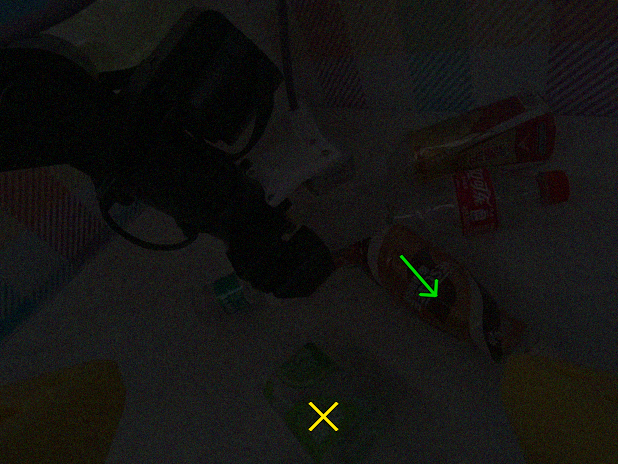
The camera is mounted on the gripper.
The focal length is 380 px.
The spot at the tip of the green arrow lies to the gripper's right.
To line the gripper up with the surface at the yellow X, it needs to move 0.4 inches to the right.
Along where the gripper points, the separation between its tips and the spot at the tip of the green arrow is 6.8 inches.
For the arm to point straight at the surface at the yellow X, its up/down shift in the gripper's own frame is 6.0 inches down.
